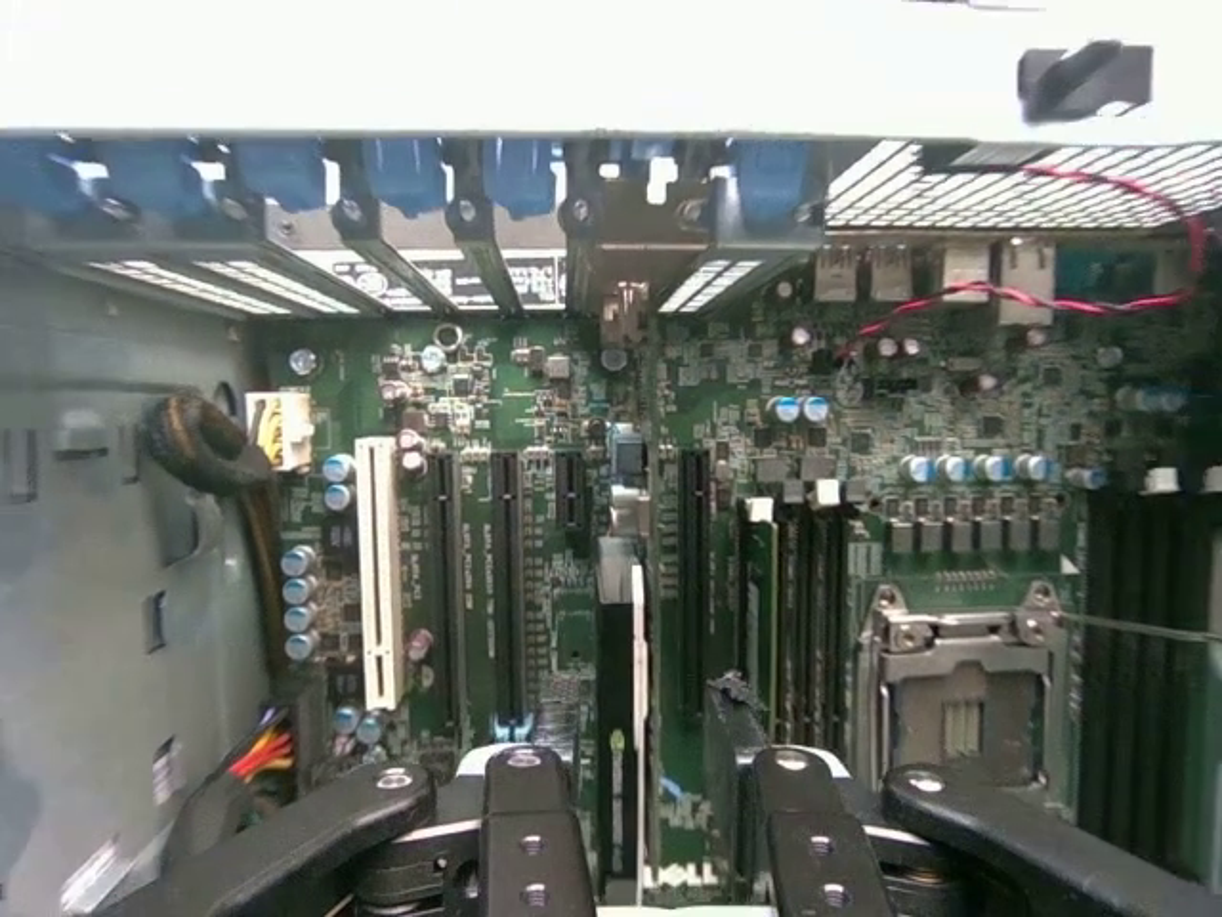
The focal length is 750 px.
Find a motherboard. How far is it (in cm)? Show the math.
Pixel: (846, 514)
Edge pixels: (289, 629), (1089, 558)
Apparent size = sqrt((1089 - 289)**2 + (629 - 558)**2) = 803 px
True size ~ 27.3 cm
Distance from the camera = focal length * true size / apparent size = 750 * 27.3 / 803 = 25.5 cm
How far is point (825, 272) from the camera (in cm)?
23.3
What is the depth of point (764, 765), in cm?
10.6
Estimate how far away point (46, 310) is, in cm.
14.8
